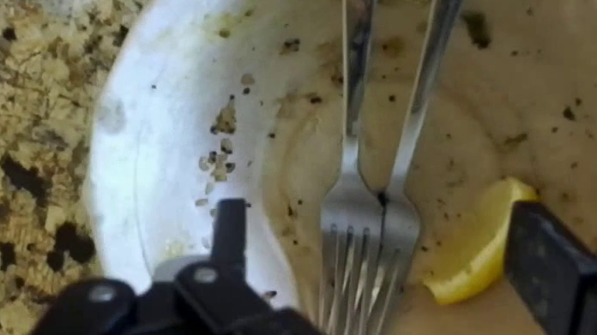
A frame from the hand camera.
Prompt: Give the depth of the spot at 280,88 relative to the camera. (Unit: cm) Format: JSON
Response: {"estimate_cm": 24.6}

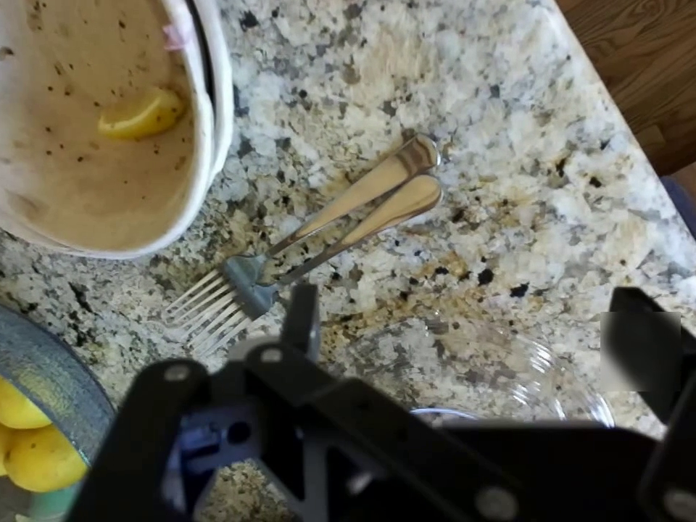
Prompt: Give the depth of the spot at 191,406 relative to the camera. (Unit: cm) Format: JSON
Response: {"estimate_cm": 10.1}

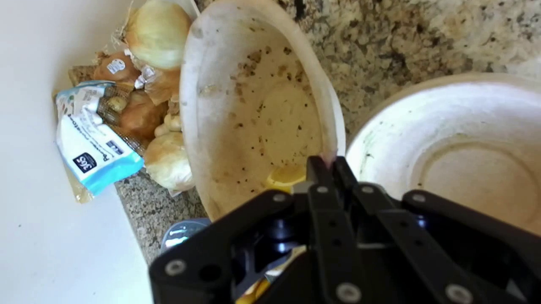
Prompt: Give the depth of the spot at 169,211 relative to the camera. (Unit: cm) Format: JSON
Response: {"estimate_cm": 57.6}

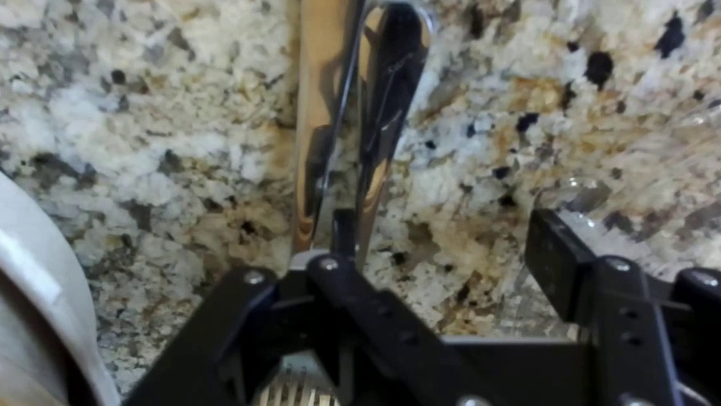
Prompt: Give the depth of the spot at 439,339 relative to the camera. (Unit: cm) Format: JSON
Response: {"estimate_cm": 8.8}

